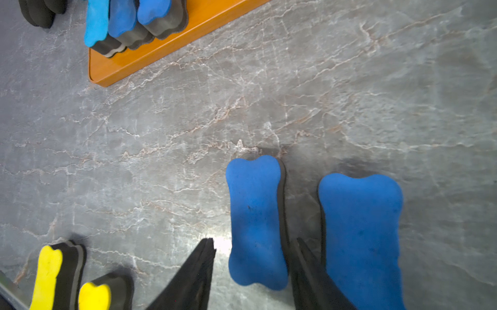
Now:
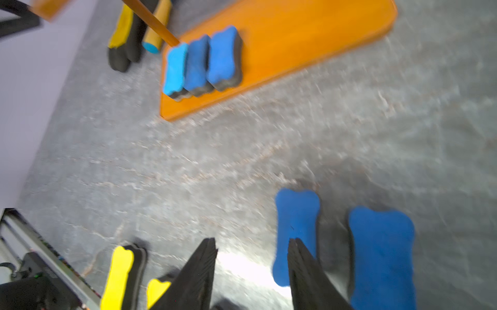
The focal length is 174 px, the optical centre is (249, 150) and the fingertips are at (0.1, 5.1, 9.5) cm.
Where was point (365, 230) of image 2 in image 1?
[341, 203]
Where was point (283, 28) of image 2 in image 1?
out of view
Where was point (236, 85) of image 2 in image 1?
[180, 29]
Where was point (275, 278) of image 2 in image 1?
[232, 270]
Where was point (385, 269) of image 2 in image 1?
[364, 250]
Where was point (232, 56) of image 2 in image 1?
out of view
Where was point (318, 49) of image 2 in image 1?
out of view
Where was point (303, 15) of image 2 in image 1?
out of view
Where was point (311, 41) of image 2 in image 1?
out of view
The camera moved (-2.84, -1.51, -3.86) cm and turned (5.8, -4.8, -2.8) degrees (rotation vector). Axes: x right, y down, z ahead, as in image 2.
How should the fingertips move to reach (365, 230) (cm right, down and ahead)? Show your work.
In image 1: (341, 203)
Lens distortion: small
With the camera's turn undone = (341, 203) rotated by (-5.8, 4.8, 2.8) degrees = (361, 232)
Shift in x = 361 - 365 = -4 px, too small to triangulate
Depth by eye: about 12.1 cm
Right of the camera: about 8.1 cm
Down from the camera: about 5.2 cm
From the fingertips = (right, down, depth) - fingertips = (8.1, 5.2, 12.1) - (0.1, 5.1, 9.5) = (8.0, 0.1, 2.6) cm
Is that point where the fingertips would close? no
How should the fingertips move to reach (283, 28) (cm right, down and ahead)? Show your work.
In image 1: out of view, so can't triangulate
Depth by eye: about 20.7 cm
Right of the camera: about 4.1 cm
Down from the camera: about -13.6 cm
From the fingertips = (right, down, depth) - fingertips = (4.1, -13.6, 20.7) - (0.1, 5.1, 9.5) = (4.0, -18.7, 11.2) cm
Is that point where the fingertips would close? no
